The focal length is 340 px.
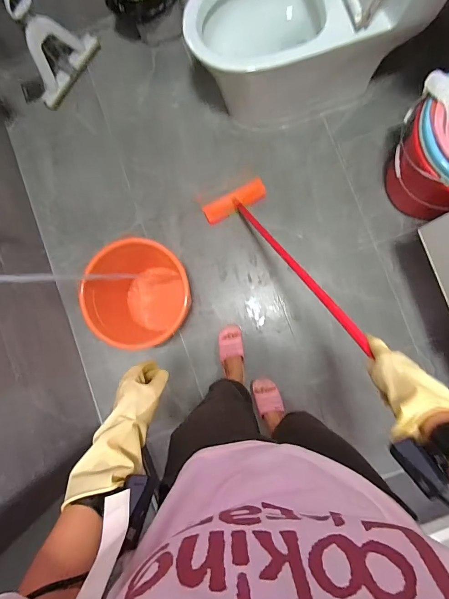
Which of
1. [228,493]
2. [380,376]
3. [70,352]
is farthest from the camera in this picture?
[70,352]

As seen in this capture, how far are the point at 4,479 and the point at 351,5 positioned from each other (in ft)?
4.858

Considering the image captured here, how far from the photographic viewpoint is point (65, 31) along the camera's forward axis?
127.4cm

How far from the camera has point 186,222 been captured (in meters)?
1.325

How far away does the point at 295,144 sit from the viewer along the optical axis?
1311 mm

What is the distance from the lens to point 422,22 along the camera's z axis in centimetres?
100.9

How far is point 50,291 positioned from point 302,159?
106.0 cm

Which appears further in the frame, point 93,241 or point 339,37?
point 93,241

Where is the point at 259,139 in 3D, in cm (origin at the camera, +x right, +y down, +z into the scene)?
(13.3, -60.1, 129.0)

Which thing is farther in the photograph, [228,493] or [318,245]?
[318,245]

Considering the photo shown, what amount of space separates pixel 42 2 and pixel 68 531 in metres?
1.666

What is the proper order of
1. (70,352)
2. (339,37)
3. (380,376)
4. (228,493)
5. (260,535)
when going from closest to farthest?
(260,535) < (228,493) < (380,376) < (339,37) < (70,352)

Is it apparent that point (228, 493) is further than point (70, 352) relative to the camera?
No

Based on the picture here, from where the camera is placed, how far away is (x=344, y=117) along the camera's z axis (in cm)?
132.8

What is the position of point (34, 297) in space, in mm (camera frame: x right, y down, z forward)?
(-631, -7, 1141)

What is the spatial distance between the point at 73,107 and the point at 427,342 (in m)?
1.643

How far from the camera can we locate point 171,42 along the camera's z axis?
1375mm

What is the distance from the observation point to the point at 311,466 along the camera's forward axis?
40.4cm

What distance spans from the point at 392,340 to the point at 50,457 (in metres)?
1.193

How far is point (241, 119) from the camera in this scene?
136.9 cm

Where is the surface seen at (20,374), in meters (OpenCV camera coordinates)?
(-0.585, 0.213, 0.983)

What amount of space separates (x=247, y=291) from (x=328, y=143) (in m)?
0.653

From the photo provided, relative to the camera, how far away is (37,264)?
1297 millimetres
